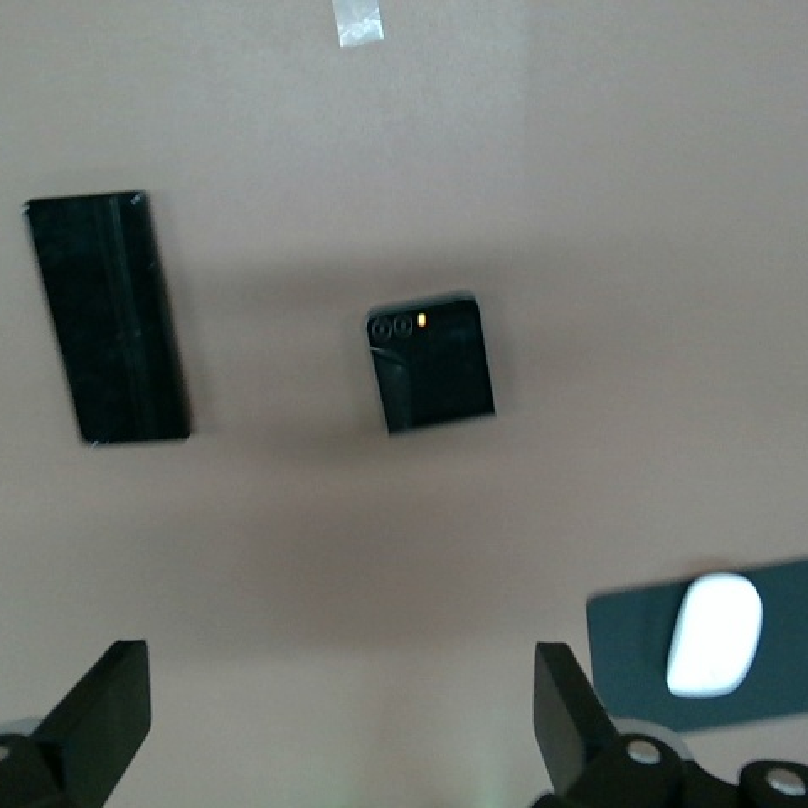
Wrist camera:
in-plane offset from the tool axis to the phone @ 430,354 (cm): right: 3.9 and up: 7.6
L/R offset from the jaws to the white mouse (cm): right: 25.9
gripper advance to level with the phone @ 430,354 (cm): 25.7
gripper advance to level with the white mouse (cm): 31.0
